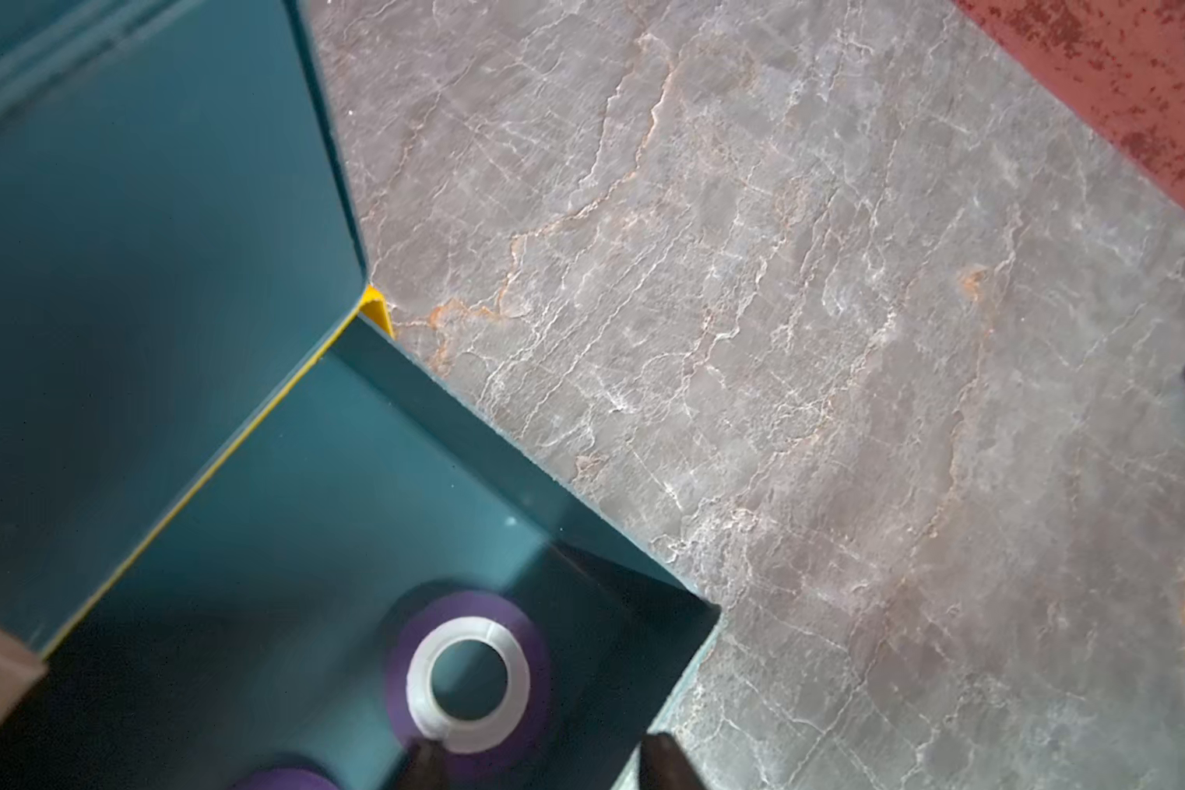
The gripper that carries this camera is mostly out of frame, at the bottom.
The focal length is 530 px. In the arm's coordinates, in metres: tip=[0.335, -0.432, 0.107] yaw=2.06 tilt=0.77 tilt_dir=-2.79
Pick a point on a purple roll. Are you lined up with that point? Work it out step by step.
Purple roll: pixel (488, 744)
Going straight down, the gripper lands at: (508, 699)
Offset right in the image ≈ -0.007 m
Offset up in the image ≈ -0.013 m
Image right, in the arm's axes = (cos(yaw), sin(yaw)) = (cos(2.06), sin(2.06)) = (-0.470, 0.883)
Image up, in the arm's axes = (-sin(yaw), cos(yaw)) = (-0.883, -0.470)
Move = offset right · image right + offset up · image up = -0.007 · (-0.470, 0.883) + (-0.013) · (-0.883, -0.470) = (0.015, 0.000) m
Goal = tip + move = (0.335, -0.432) + (0.015, 0.000) = (0.350, -0.432) m
Length of the move = √(0.015² + 0.000²) = 0.015 m
Lined up (within 0.02 m)? 0.015 < 0.02, so yes
